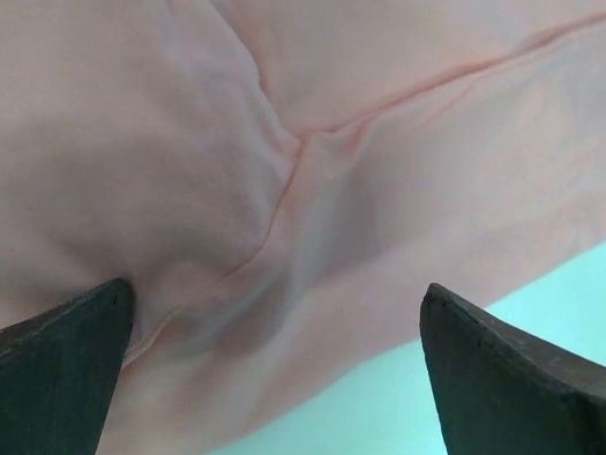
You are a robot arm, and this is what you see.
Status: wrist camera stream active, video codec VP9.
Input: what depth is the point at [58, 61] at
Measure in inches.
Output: Around 4.9 inches.
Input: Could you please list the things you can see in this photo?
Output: I can see a piece of fabric, a light turquoise surface and two dark gripper fingers.
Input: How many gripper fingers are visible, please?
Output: Two gripper fingers are visible.
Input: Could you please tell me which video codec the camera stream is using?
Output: It is using VP9.
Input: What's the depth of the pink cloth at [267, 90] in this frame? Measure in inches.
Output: Around 6.0 inches.
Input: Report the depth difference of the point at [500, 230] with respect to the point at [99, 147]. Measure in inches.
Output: Around 3.3 inches.
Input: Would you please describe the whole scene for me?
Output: A soft, pale pink cloth with folds and seam-like lines fills most of the view. It lies on a light turquoise surface, which shows at the lower right. Two dark gripper fingers reach in from the bottom left and bottom right.
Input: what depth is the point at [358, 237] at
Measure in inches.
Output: Around 7.3 inches.
